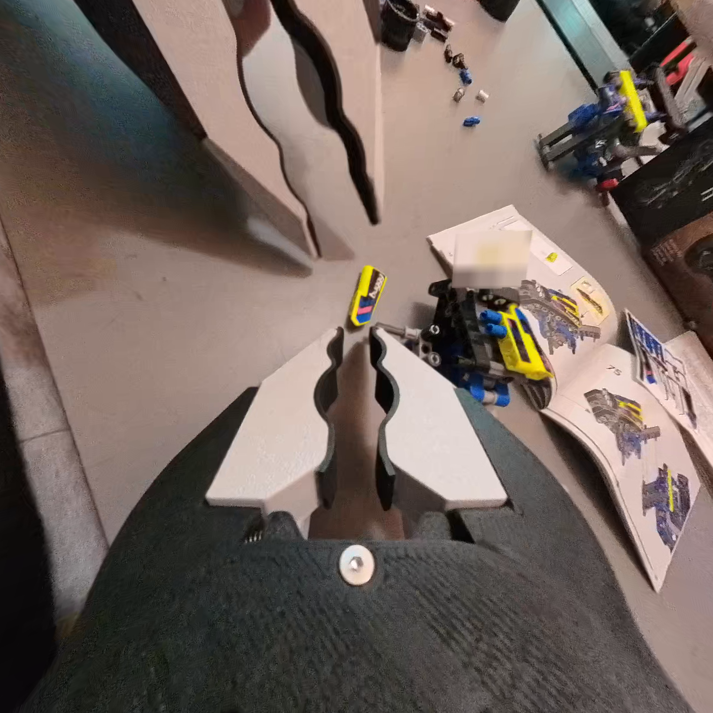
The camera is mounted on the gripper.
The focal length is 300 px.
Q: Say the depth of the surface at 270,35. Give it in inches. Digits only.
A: 8.0
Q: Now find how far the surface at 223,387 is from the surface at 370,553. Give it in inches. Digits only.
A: 4.0
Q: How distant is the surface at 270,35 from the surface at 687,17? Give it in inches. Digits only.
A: 15.8
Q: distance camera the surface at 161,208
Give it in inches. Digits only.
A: 5.7
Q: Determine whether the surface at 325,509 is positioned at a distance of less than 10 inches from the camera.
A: Yes
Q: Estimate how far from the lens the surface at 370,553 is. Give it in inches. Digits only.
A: 2.0
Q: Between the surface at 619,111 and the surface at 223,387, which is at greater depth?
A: surface at 619,111
